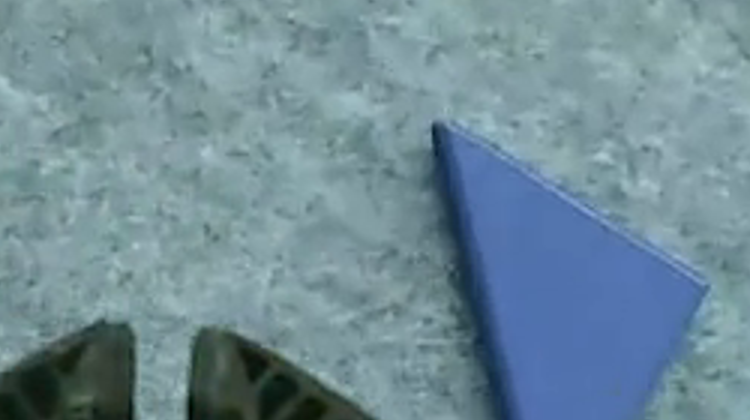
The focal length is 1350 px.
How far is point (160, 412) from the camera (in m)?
0.205
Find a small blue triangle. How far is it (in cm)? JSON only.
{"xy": [586, 310], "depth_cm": 20.0}
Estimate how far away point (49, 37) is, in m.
0.213
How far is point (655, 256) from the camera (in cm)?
20.1
